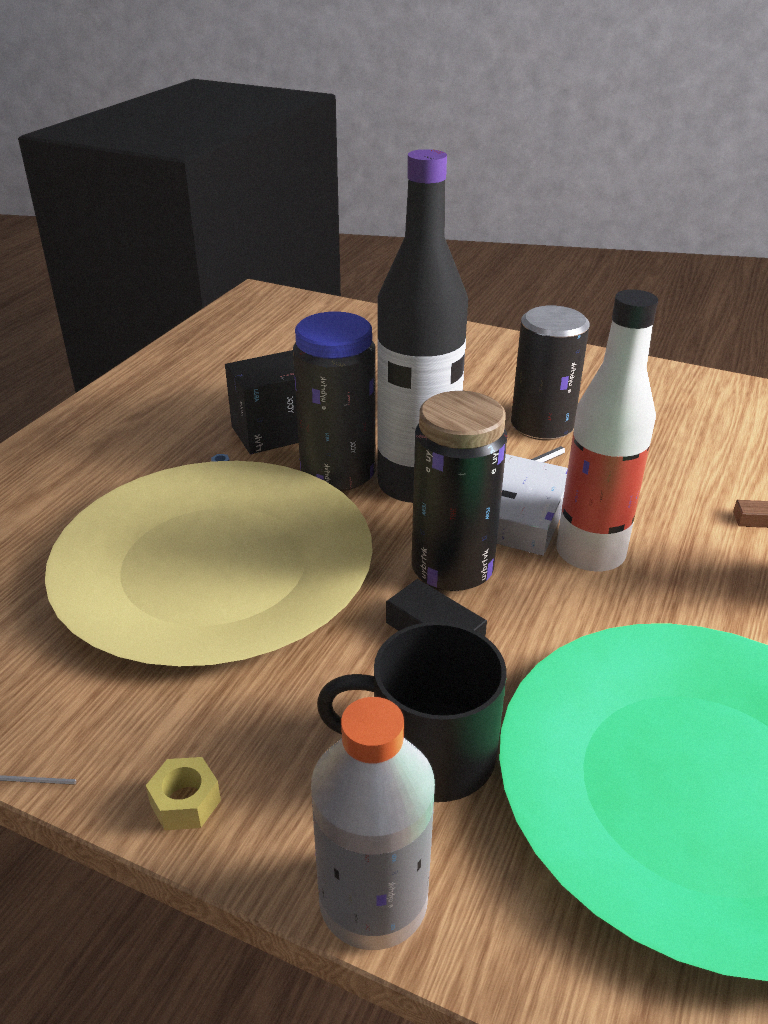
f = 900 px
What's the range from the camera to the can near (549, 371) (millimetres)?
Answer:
874 mm
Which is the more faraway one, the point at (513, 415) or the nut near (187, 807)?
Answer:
the point at (513, 415)
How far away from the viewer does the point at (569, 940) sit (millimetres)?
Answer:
503 mm
